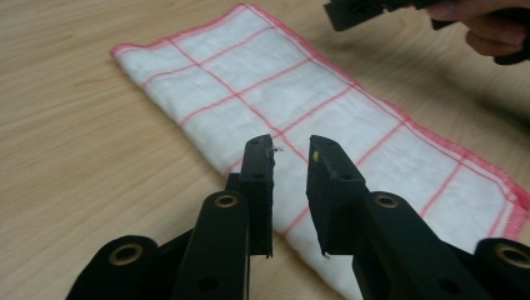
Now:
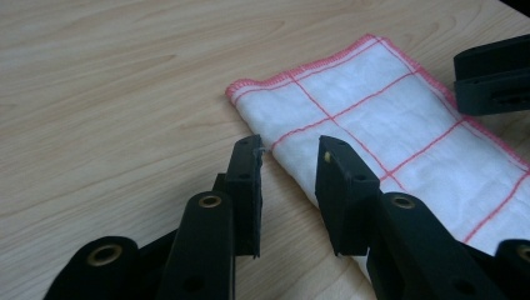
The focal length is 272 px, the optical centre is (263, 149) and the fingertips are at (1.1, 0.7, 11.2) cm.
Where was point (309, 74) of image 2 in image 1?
[185, 37]
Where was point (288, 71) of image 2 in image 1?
[167, 37]
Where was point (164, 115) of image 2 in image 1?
[60, 77]
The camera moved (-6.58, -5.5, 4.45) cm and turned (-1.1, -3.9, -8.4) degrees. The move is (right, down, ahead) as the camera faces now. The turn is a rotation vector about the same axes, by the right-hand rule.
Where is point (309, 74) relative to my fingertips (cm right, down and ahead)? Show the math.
Same point in image 1: (185, 37)
Lens distortion: small
Corrected for the turn = (185, 37) rotated by (1.1, 3.9, 8.4) degrees = (221, 24)
Parallax in x = 221 - 309 = -88 px
Pixels from centre = 221 - 263 = -42 px
Depth = (focal length * move right - pixels from centre * move ahead) / parallax = (272 * (-6.58) - (-42) * 4.45) / (-88) = (-1789.76 - (-186.9)) / (-88) = -1602.86 / (-88) = 18.2 cm
Right of the camera = (x - centre x) * depth / focal length = (309 - 263) * 18.2 / 272 = 3.1 cm
Down from the camera = (y - centre y) * depth / focal length = (74 - 149) * 18.2 / 272 = -5.0 cm
From the fingertips = (right, down, depth) - fingertips = (3.1, -5.0, 18.2) - (1.1, 0.7, 11.2) = (2.0, -5.7, 7.0) cm
Would closing now pinch that exact spot? no
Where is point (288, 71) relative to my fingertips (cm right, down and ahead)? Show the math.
Same point in image 1: (167, 37)
Lens distortion: small
Corrected for the turn = (167, 37) rotated by (1.1, 3.9, 8.4) degrees = (204, 22)
Parallax in x = 204 - 288 = -84 px
Pixels from centre = 204 - 263 = -59 px
Depth = (focal length * move right - pixels from centre * move ahead) / parallax = (272 * (-6.58) - (-59) * 4.45) / (-84) = (-1789.76 - (-262.55)) / (-84) = -1527.21 / (-84) = 18.2 cm
Right of the camera = (x - centre x) * depth / focal length = (288 - 263) * 18.2 / 272 = 1.7 cm
Down from the camera = (y - centre y) * depth / focal length = (71 - 149) * 18.2 / 272 = -5.2 cm
From the fingertips = (right, down, depth) - fingertips = (1.7, -5.2, 18.2) - (1.1, 0.7, 11.2) = (0.6, -5.9, 7.0) cm
Would closing now pinch that exact spot? no
